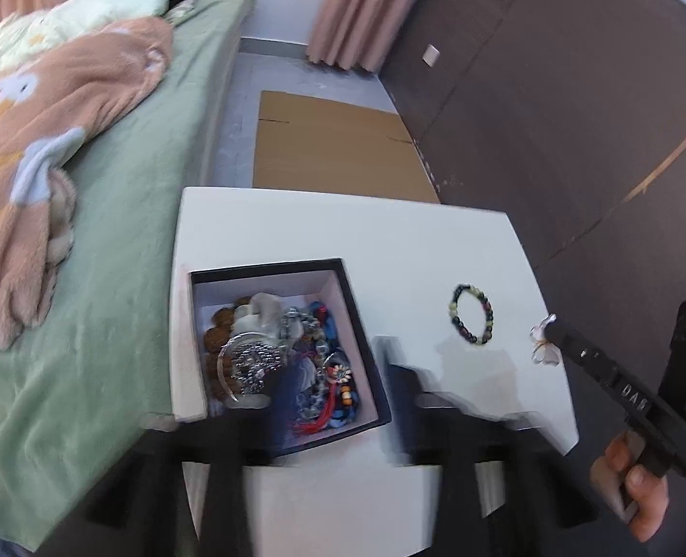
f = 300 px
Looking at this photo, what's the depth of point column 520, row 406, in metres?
0.269 m
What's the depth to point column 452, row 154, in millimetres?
998 mm
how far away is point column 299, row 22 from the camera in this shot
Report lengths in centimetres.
112.5 cm
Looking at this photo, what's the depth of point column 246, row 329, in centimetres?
19.6 cm
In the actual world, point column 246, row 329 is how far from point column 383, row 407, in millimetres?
106 mm
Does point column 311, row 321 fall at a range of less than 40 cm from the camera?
Yes
